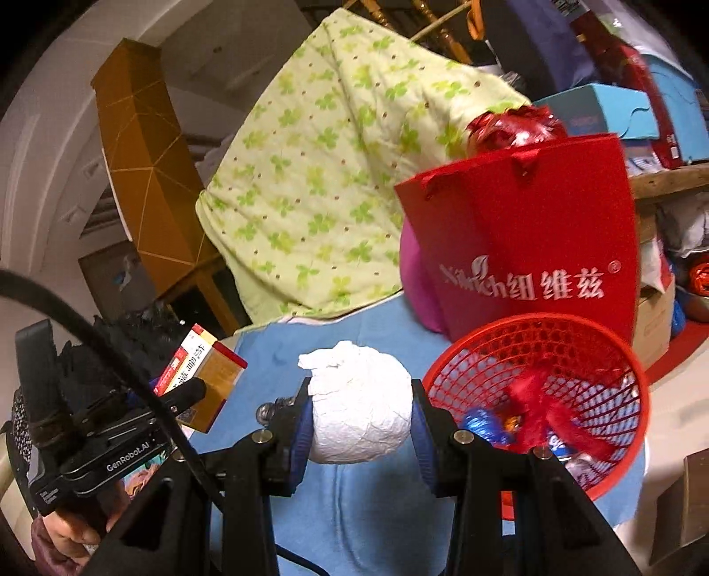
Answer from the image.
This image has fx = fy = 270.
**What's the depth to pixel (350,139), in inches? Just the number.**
39.6

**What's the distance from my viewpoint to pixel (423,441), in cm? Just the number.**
8.8

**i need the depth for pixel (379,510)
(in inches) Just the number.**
11.4

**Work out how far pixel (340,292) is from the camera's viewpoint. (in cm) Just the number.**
109.5

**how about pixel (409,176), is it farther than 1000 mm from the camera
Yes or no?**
No.

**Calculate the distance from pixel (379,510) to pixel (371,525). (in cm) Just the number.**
2.5

